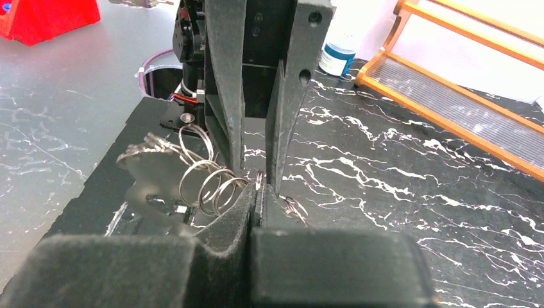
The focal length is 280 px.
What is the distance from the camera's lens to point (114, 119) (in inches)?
14.96

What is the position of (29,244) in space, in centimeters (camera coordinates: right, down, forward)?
(-22.7, 8.2, 25.6)

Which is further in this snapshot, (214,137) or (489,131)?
(489,131)

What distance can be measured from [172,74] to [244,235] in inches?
18.68

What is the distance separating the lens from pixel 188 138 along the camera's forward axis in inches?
15.26

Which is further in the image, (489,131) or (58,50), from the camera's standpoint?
(489,131)

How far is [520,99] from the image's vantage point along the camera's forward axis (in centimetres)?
69.3

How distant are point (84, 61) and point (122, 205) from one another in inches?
11.70

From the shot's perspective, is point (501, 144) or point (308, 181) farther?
point (501, 144)

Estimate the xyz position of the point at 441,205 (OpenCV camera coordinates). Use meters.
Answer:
(0.242, 0.069, 0.397)

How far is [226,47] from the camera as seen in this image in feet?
0.514

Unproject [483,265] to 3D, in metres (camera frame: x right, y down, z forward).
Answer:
(0.263, 0.136, 0.342)

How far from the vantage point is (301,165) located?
394 millimetres

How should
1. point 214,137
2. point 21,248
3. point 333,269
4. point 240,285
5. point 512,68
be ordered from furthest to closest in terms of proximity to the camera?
1. point 512,68
2. point 21,248
3. point 214,137
4. point 240,285
5. point 333,269

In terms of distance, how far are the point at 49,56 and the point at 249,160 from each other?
373mm

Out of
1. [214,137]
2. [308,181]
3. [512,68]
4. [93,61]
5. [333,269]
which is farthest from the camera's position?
[512,68]

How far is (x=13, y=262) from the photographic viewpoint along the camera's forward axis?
24.5cm

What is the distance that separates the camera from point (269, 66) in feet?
0.619

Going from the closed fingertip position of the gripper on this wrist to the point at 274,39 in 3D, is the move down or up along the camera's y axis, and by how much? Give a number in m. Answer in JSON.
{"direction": "up", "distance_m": 0.092}

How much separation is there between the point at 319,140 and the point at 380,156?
0.101 m

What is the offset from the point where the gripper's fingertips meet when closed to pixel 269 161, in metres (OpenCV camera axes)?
(0.006, -0.015, 0.035)

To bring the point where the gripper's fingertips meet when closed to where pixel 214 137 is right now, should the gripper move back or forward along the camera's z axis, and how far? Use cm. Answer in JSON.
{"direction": "forward", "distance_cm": 5.5}

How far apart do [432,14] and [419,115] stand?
7.08 inches

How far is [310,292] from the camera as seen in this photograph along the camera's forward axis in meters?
0.030

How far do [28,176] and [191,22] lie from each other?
0.251 m

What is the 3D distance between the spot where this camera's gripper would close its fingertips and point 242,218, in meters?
0.055

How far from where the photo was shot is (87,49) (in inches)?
18.66
